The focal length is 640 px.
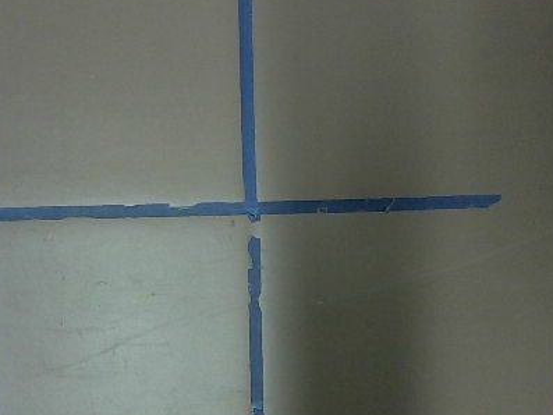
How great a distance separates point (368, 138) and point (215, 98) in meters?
0.117

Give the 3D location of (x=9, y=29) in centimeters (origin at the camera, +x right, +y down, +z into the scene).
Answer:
(-19.7, -13.1, 47.3)

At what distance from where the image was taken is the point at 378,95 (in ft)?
1.587

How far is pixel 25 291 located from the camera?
19.22 inches

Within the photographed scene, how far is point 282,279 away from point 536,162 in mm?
207

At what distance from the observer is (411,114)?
1.593ft

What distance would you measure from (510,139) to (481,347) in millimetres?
158

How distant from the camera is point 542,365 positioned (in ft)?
1.648

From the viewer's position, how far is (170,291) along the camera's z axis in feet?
1.610

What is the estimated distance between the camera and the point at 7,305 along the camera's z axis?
489 millimetres

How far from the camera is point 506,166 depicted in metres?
0.490

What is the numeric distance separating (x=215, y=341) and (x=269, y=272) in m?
0.069

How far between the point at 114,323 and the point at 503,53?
0.353 metres

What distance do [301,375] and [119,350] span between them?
14.4cm

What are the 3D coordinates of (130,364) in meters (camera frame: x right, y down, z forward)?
(-0.115, 0.123, 0.494)

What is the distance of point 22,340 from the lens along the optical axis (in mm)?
491

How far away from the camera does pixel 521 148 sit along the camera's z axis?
0.489 m

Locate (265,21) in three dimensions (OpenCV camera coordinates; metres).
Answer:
(-0.008, -0.135, 0.478)
